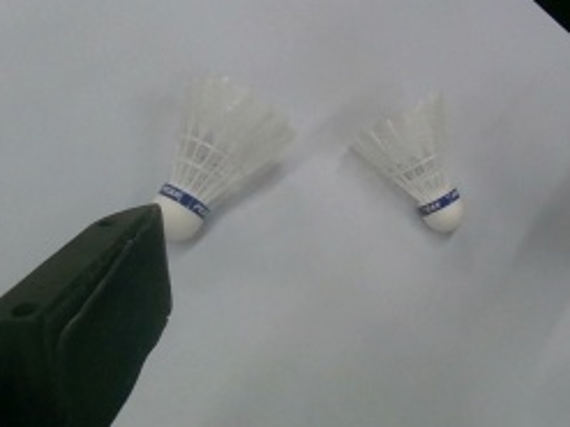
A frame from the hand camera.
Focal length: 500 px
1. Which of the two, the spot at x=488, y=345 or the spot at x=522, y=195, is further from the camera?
The spot at x=522, y=195.
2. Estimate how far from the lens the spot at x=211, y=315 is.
10.0 inches.
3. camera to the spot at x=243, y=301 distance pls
10.2 inches.
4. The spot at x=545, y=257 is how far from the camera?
12.6 inches.
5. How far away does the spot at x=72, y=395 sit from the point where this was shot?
2.7 inches.
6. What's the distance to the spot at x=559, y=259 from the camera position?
12.7 inches.
